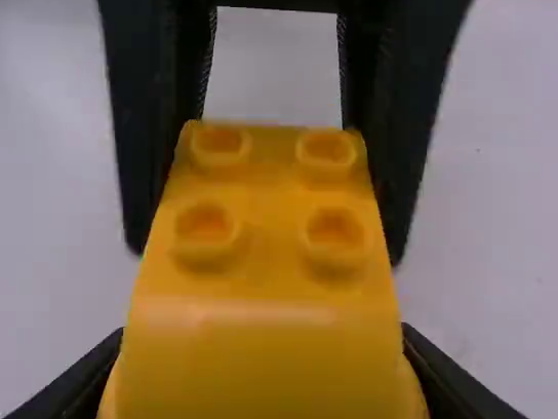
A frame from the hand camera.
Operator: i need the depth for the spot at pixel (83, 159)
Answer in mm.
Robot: Roughly 155 millimeters.
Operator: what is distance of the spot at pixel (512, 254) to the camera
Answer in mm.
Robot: Roughly 135 millimeters.
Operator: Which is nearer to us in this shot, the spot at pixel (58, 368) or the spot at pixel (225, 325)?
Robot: The spot at pixel (225, 325).
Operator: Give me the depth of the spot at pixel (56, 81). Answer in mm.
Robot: Roughly 195 millimeters.
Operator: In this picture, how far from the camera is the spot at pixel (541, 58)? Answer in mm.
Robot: Roughly 239 millimeters.
